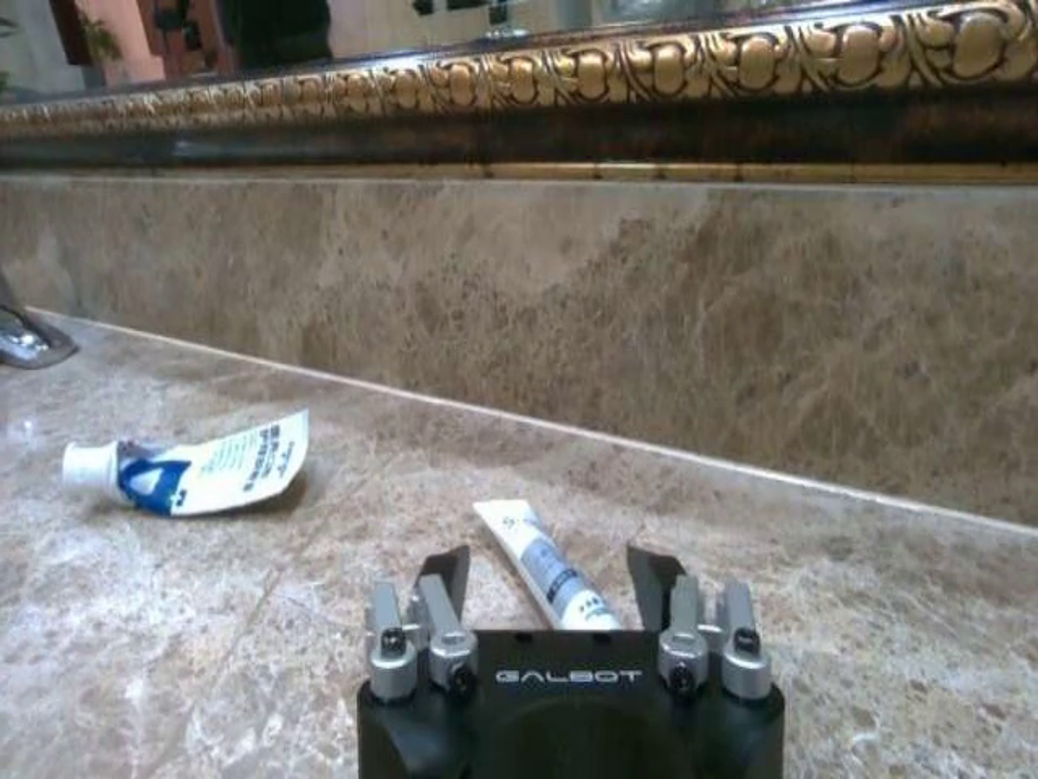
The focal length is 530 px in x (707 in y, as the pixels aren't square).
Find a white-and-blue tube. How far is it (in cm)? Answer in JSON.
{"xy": [195, 468], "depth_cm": 34.2}
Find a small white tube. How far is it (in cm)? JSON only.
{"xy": [540, 560], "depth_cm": 24.6}
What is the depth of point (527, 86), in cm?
28.5
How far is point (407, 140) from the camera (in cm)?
34.0
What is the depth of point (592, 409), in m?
0.347
